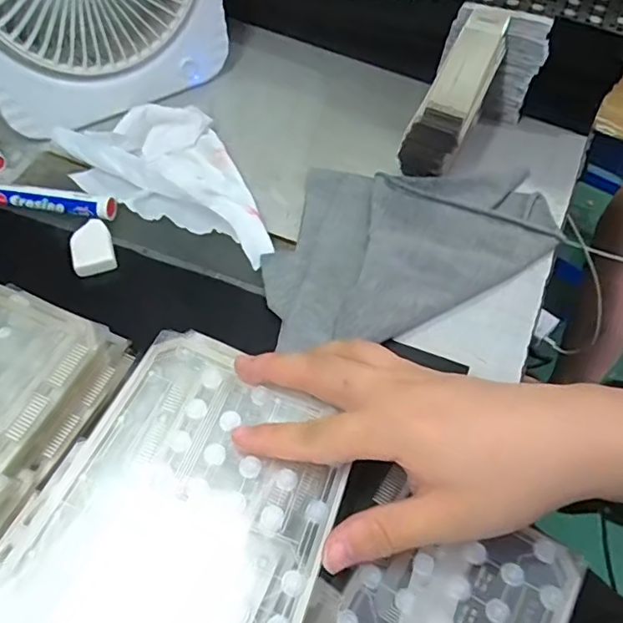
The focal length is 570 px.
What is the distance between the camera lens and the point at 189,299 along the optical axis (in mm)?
370

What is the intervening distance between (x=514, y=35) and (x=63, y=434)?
1.362 feet

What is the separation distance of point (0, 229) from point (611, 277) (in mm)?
881

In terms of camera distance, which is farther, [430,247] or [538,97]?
[538,97]

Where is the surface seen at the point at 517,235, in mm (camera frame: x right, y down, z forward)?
(144, -53, 397)

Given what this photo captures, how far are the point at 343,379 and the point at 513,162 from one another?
0.303 metres

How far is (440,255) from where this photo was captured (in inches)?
14.73

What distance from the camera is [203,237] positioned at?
395 millimetres

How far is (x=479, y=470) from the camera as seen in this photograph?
24.1 cm

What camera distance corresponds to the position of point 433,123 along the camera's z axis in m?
0.396

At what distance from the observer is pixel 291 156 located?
17.81 inches

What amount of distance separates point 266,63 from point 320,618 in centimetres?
45.5

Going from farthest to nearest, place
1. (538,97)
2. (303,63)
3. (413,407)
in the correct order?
1. (303,63)
2. (538,97)
3. (413,407)

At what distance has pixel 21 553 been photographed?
0.257 metres

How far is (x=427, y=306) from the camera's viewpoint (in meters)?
0.357

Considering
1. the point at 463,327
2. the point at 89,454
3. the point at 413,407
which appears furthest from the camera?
the point at 463,327

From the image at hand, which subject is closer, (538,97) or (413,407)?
(413,407)

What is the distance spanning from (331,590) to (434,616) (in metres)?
0.050

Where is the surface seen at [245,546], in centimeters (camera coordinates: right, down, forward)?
(-3.0, 10.7, 25.9)

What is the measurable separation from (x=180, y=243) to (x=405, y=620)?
0.268m

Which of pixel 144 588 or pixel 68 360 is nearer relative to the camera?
pixel 144 588

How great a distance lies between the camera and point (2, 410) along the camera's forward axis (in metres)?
0.276

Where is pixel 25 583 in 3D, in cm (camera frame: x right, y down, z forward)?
(-12.5, 11.9, 24.8)
